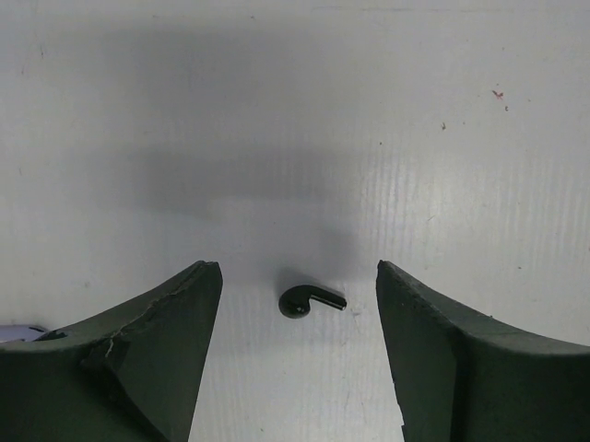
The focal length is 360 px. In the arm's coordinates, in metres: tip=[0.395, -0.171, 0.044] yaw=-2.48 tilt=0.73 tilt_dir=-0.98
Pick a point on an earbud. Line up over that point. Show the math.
Earbud: at (294, 300)
Going straight down, the gripper lands at: (293, 254)
Gap right in the image ~ -0.001 m
Gap up in the image ~ -0.022 m
Image right, in the arm's axes = (cos(yaw), sin(yaw)) = (cos(-2.48), sin(-2.48)) = (-0.789, -0.614)
Image up, in the arm's axes = (-sin(yaw), cos(yaw)) = (0.614, -0.789)
Move = gap right * image right + gap up * image up = -0.001 * (-0.789, -0.614) + (-0.022) * (0.614, -0.789) = (-0.013, 0.018) m
New position = tip + move = (0.395, -0.171) + (-0.013, 0.018) = (0.382, -0.153) m
Distance to move = sqrt((-0.013)**2 + 0.018**2) = 0.022 m
Already lined up (within 0.02 m)? 0.022 >= 0.02, so no
